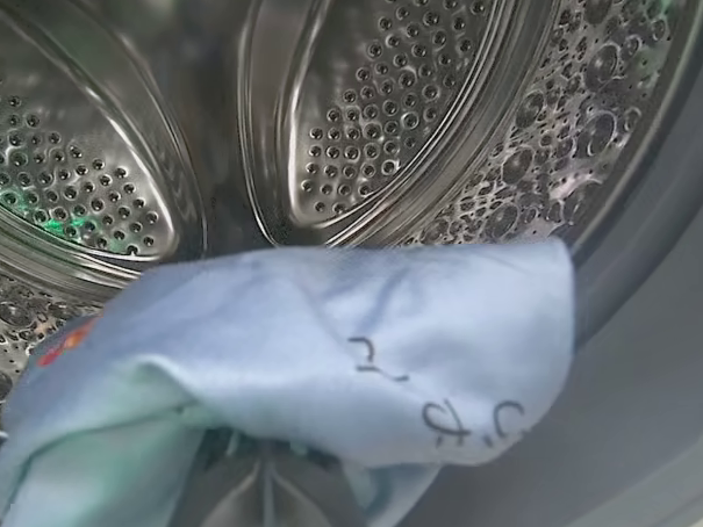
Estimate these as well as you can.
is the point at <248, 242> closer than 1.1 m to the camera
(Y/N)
Y

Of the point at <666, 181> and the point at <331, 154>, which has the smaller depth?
the point at <666, 181>

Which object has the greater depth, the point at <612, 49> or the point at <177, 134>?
the point at <177, 134>

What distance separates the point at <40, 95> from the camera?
0.411 m

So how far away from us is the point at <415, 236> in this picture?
0.484 m

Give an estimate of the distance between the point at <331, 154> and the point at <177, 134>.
0.126 m

